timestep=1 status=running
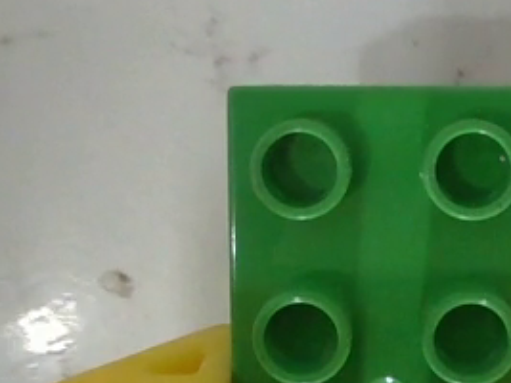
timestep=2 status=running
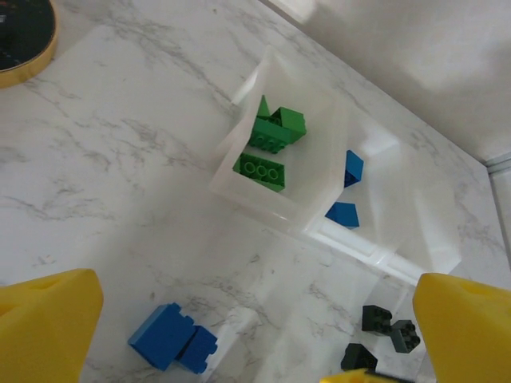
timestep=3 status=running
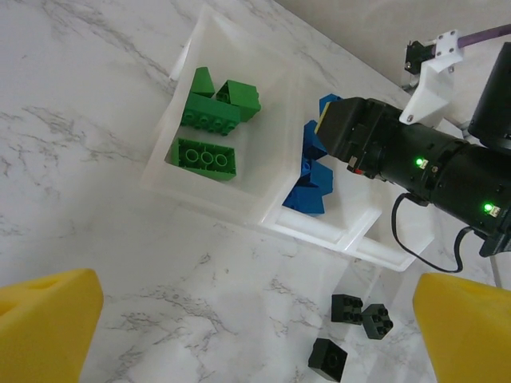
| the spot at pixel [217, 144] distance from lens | 35.2 centimeters |
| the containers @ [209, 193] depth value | 28.6 centimeters |
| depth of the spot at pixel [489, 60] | 61.0 centimeters |
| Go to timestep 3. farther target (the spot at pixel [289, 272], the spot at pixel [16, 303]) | the spot at pixel [289, 272] |
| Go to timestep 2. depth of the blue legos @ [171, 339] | 24.6 centimeters |
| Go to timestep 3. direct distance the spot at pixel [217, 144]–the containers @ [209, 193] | 8.6 centimeters |
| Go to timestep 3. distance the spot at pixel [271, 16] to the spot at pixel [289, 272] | 38.8 centimeters |
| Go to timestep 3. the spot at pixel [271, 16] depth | 48.6 centimeters |
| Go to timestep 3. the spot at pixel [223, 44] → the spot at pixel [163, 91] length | 8.1 centimeters |
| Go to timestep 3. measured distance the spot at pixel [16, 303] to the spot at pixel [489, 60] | 79.8 centimeters |
